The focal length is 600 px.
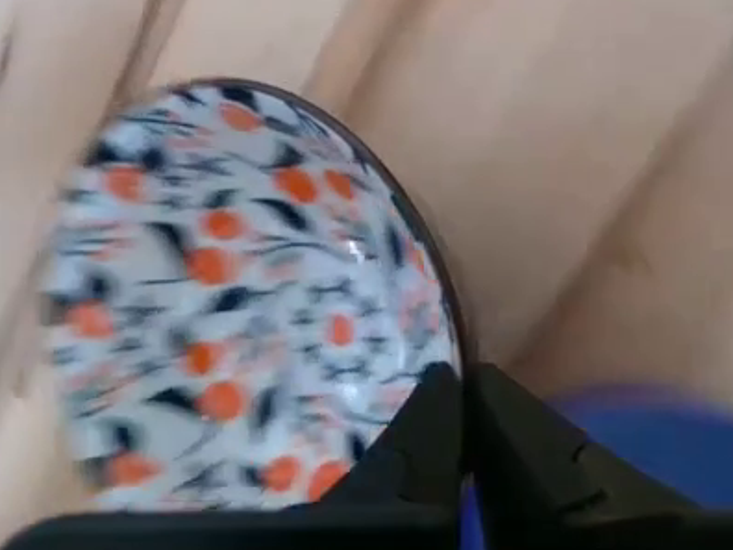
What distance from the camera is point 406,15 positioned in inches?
6.42

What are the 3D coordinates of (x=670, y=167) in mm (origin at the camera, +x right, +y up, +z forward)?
(80, 28, 152)

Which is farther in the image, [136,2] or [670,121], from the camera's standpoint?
[136,2]

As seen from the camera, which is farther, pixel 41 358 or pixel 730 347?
pixel 41 358

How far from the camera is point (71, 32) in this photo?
0.625 ft

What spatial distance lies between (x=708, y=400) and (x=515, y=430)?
11.7 centimetres

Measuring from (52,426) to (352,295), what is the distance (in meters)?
0.135

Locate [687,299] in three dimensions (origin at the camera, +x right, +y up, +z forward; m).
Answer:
(0.088, -0.007, 0.157)

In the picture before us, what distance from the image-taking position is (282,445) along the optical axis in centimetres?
16.9

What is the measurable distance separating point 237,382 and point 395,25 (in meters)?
0.108

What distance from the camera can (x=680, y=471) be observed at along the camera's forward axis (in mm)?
165

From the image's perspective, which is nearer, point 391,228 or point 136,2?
point 391,228

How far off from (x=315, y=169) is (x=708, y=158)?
101 mm

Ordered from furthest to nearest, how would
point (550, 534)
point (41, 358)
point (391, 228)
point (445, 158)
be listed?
1. point (41, 358)
2. point (445, 158)
3. point (391, 228)
4. point (550, 534)

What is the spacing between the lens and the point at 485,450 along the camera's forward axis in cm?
8.2

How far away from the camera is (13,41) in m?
0.196

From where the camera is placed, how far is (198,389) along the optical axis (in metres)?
0.170

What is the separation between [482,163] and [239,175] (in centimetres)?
6.5

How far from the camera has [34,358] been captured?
0.720 feet

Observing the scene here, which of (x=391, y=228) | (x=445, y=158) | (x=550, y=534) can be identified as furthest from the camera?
(x=445, y=158)

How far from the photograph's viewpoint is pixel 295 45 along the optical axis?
173 millimetres

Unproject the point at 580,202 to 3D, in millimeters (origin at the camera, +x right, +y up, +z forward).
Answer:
(59, 20, 160)

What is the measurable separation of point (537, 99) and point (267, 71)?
0.077 meters
